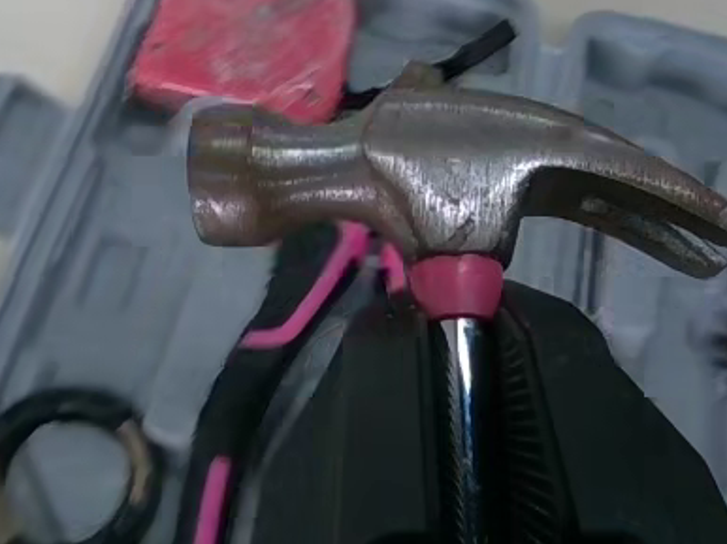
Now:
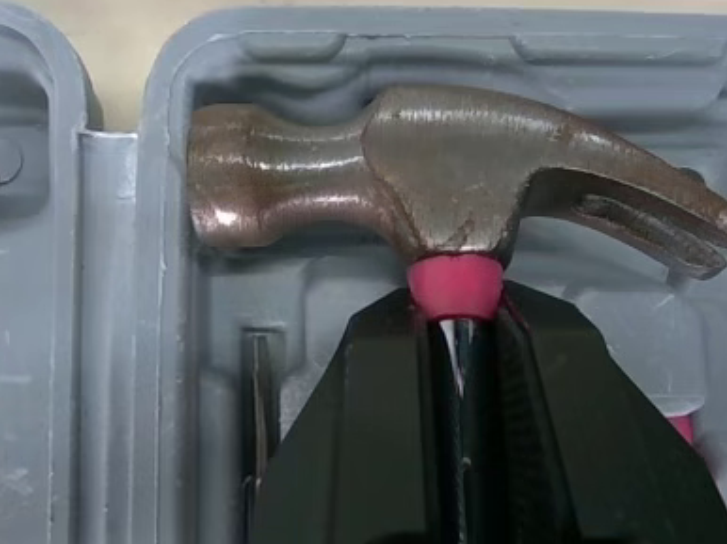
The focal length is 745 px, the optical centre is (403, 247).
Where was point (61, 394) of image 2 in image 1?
hidden
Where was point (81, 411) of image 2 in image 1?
hidden
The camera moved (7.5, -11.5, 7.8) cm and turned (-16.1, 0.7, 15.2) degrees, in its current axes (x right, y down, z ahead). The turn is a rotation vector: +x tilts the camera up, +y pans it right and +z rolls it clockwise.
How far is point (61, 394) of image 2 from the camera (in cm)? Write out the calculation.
Same point in image 1: hidden, so can't triangulate
Estimated depth ≈ 10.6 cm
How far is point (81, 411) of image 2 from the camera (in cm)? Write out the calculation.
Same point in image 1: hidden, so can't triangulate
Estimated depth ≈ 10.8 cm
